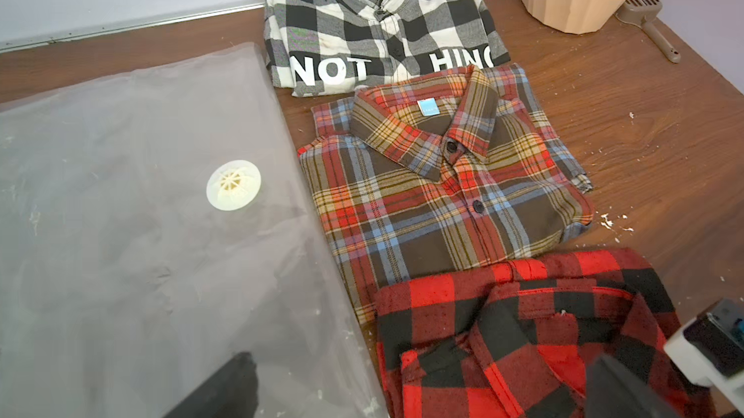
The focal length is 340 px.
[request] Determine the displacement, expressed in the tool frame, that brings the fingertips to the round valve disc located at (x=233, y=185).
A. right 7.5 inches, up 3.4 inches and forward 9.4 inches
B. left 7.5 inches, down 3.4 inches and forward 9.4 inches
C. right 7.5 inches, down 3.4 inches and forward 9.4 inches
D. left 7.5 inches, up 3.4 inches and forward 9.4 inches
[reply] B.
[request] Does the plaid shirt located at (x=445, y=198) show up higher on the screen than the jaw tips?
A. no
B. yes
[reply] B.
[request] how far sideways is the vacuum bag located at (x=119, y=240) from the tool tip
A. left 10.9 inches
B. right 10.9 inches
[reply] A.
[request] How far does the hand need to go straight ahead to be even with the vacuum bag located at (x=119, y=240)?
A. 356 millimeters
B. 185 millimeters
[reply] B.
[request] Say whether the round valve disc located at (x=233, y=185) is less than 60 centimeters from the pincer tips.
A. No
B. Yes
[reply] B.
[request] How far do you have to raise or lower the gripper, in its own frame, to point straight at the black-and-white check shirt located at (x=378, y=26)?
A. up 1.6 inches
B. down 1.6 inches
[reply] A.
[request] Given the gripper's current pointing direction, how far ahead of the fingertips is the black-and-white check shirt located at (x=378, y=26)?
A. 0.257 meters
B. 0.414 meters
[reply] B.
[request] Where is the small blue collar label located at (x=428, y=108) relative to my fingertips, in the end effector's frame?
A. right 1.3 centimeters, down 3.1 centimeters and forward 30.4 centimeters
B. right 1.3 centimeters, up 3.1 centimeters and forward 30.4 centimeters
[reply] A.
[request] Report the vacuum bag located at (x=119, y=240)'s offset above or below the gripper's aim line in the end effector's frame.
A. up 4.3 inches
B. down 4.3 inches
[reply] B.
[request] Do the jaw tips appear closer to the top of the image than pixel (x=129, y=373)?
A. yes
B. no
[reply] A.
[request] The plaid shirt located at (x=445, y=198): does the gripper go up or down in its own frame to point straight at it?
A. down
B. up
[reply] A.
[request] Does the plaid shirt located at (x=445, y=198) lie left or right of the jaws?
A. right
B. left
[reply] A.
